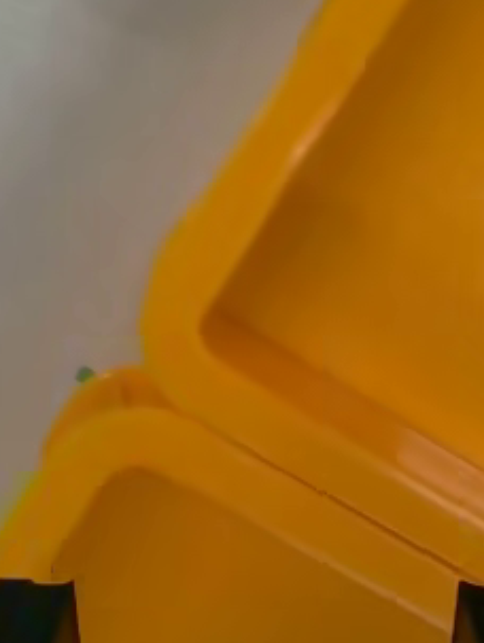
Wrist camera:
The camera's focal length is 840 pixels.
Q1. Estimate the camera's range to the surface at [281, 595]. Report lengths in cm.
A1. 29.0

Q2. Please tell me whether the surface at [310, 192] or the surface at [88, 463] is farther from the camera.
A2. surface at [310, 192]

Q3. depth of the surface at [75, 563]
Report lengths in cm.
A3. 27.8

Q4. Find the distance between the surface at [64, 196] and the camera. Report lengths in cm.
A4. 25.7

